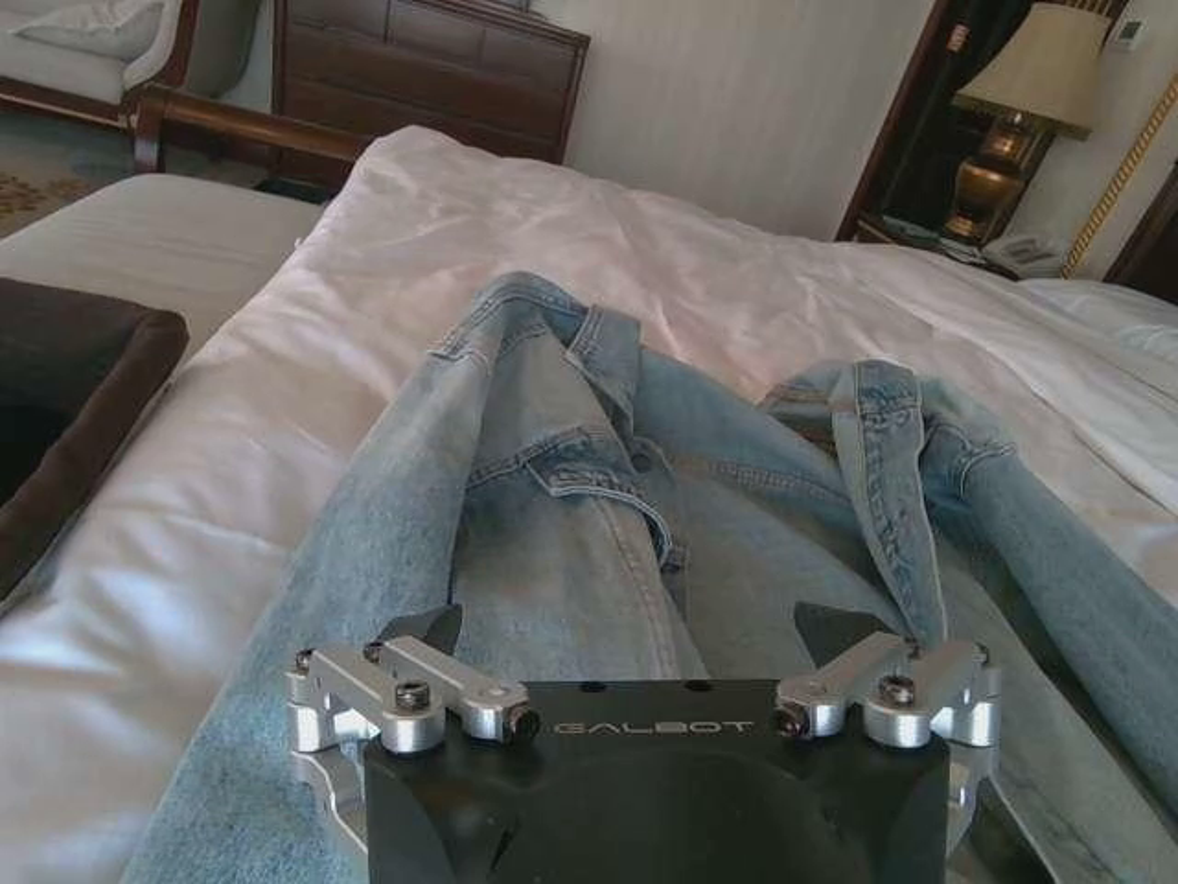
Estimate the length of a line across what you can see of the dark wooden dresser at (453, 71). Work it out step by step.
Real span ~ 116.6 cm
Edges: (274, 44), (576, 90)
Apparent span = sqrt((576 - 274)**2 + (90 - 44)**2) = 305 px
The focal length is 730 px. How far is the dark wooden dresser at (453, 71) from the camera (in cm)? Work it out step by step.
Distance from the camera = focal length * real span / apparent span = 730 * 116.6 / 305 = 279.1 cm
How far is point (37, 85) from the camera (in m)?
2.498
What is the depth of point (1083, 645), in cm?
41.0
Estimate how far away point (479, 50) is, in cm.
283.2
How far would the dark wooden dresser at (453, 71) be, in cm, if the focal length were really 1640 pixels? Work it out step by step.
Distance from the camera = focal length * real span / apparent span = 1640 * 116.6 / 305 = 627.0 cm
